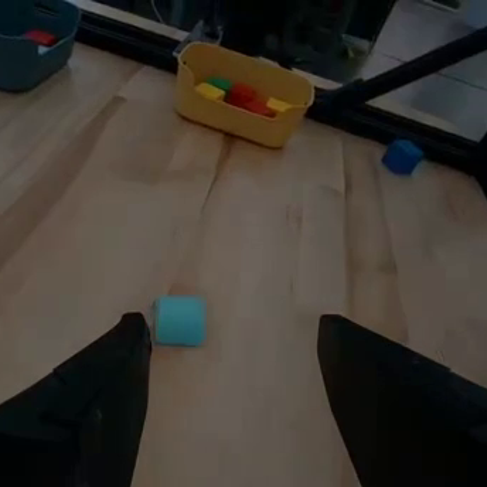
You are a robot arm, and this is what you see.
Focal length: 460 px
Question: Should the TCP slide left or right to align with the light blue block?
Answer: left

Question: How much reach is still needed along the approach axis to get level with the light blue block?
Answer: 6.4 inches

